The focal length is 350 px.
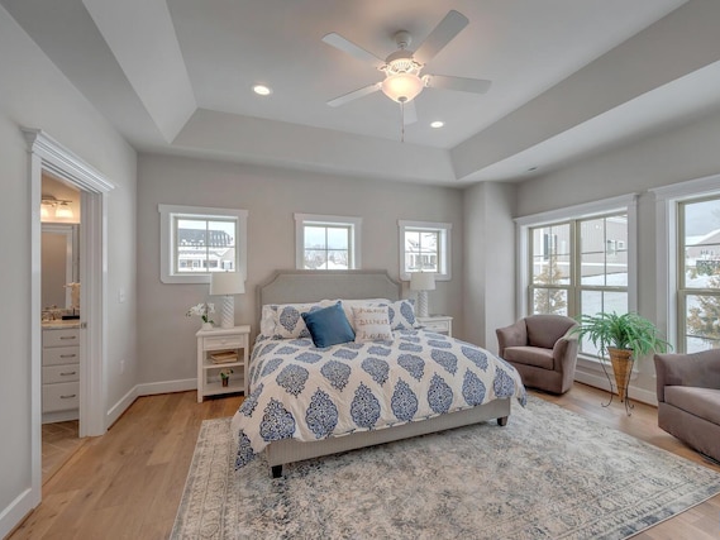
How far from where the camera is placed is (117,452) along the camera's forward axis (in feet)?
9.03

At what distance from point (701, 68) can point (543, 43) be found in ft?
3.36

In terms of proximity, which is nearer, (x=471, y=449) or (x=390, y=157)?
(x=471, y=449)

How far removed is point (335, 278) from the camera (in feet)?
15.3

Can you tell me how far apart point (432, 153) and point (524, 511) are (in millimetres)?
4064

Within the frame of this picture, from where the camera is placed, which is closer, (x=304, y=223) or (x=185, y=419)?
(x=185, y=419)

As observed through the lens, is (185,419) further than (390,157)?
No

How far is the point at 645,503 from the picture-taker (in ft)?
6.33

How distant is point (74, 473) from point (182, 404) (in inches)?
50.4

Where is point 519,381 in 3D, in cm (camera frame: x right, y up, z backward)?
(142, -98, -299)

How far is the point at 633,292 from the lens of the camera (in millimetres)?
3631

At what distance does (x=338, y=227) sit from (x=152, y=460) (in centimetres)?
327

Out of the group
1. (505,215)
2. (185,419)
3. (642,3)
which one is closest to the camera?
(642,3)

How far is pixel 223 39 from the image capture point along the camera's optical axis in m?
2.55

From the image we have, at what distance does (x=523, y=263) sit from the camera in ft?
16.8

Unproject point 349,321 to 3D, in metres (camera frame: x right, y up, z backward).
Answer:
(-0.10, -0.56, -3.72)

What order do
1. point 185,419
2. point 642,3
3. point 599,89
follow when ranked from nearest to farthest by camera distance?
1. point 642,3
2. point 599,89
3. point 185,419

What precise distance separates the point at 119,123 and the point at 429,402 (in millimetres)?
3646

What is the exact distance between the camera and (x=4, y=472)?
1.90 meters

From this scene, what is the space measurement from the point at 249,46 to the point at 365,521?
10.6ft

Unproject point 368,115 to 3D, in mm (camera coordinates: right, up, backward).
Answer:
(105, 1655, -3700)

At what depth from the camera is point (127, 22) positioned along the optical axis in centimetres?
214

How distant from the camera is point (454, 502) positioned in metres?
2.01
